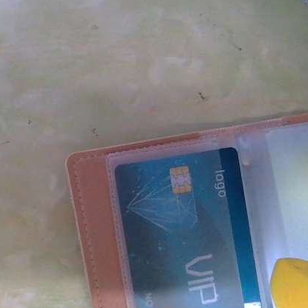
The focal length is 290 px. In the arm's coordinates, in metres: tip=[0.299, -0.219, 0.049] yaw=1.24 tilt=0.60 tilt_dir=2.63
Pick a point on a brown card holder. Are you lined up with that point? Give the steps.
Brown card holder: at (87, 230)
Going straight down, the gripper lands at: (117, 236)
Error right in the image ≈ -0.014 m
Error up in the image ≈ 0.003 m
Image right, in the arm's axes = (cos(yaw), sin(yaw)) = (cos(1.24), sin(1.24)) = (0.325, 0.946)
Image up, in the arm's axes = (-sin(yaw), cos(yaw)) = (-0.946, 0.325)
Move = error right · image right + error up · image up = -0.014 · (0.325, 0.946) + 0.003 · (-0.946, 0.325) = (-0.007, -0.012) m
Target = tip + move = (0.299, -0.219) + (-0.007, -0.012) = (0.292, -0.231) m
Distance to move = √((-0.007)² + (-0.012)²) = 0.014 m
Lined up (within 0.02 m)? 0.014 < 0.02, so yes
